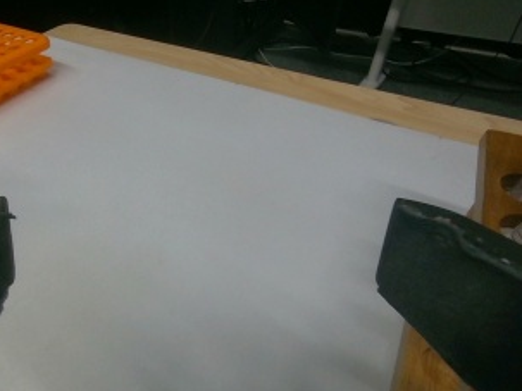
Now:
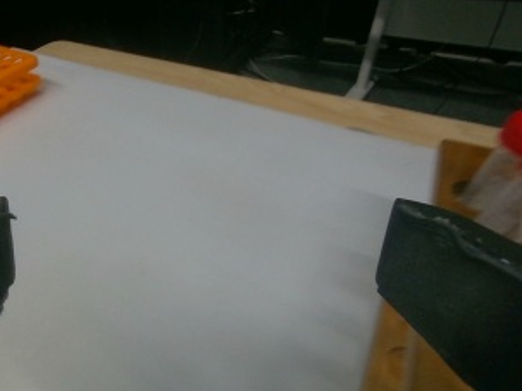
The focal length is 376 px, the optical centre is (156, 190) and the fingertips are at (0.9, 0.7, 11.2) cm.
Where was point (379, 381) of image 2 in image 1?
[415, 383]
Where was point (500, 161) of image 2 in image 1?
out of view
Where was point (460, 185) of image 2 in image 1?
[513, 178]
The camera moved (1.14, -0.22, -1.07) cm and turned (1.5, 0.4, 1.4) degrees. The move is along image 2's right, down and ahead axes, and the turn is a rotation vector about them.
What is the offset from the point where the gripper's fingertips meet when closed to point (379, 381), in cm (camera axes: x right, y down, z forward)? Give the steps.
Same point in image 1: (415, 383)
Lens distortion: small
Corrected for the turn = (415, 383) rotated by (-1.5, -0.4, -1.4) degrees = (419, 388)
Shift in x = 419 - 379 = 40 px
Pixels from centre = 419 - 156 = 263 px
Depth = (focal length * move right - pixels from centre * move ahead) / shift = (376 * 1.14 - 263 * (-1.07)) / 40 = (428.64 - (-281.41)) / 40 = 710.05 / 40 = 17.8 cm
Right of the camera: about 10.7 cm
Down from the camera: about 9.1 cm
From the fingertips = (right, down, depth) - fingertips = (10.7, 9.1, 17.8) - (0.9, 0.7, 11.2) = (9.8, 8.4, 6.6) cm
Between the fingers? no
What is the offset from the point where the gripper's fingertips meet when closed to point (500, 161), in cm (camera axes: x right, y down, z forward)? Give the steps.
Same point in image 1: out of view, so can't triangulate
Depth by eye: about 14.9 cm
Right of the camera: about 13.8 cm
Down from the camera: about -1.2 cm
From the fingertips = (right, down, depth) - fingertips = (13.8, -1.2, 14.9) - (0.9, 0.7, 11.2) = (12.9, -1.9, 3.7) cm
Between the fingers? no
